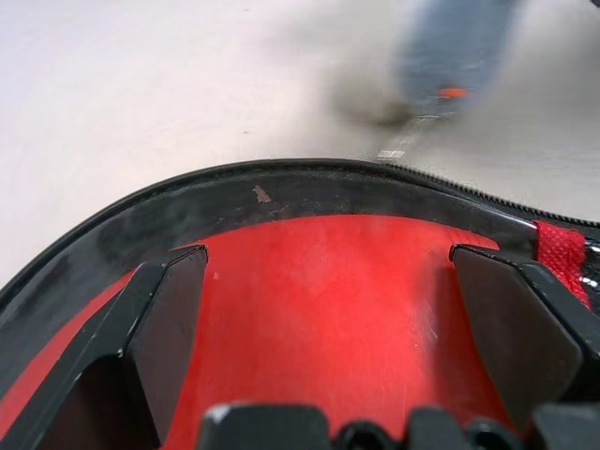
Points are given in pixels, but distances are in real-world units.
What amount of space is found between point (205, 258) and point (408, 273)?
5.9cm

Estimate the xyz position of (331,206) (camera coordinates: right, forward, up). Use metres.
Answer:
(0.011, 0.131, 0.007)

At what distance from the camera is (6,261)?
6.00 inches

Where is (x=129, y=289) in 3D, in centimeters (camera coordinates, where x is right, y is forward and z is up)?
(-3.3, 7.0, -1.2)

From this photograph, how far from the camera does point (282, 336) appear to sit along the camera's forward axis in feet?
0.33

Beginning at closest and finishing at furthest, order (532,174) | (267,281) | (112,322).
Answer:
(112,322) < (267,281) < (532,174)

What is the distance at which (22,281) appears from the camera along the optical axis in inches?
4.84

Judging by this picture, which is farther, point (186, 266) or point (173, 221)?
point (173, 221)

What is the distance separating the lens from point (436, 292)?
102 millimetres

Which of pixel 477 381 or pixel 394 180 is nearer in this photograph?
pixel 477 381

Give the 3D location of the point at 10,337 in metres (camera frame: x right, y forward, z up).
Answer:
(-0.090, 0.113, -0.035)

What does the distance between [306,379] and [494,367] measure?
44mm

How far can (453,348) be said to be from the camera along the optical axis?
0.09 m

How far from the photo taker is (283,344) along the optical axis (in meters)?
0.10

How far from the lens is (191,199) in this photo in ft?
0.46

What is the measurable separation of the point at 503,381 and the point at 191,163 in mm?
149

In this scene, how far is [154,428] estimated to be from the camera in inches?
2.58

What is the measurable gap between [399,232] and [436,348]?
0.120 feet

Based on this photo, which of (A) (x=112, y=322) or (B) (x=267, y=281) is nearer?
(A) (x=112, y=322)

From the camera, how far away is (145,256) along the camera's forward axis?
0.13 m

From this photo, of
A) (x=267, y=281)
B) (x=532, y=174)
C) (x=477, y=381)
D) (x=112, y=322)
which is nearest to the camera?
(x=112, y=322)
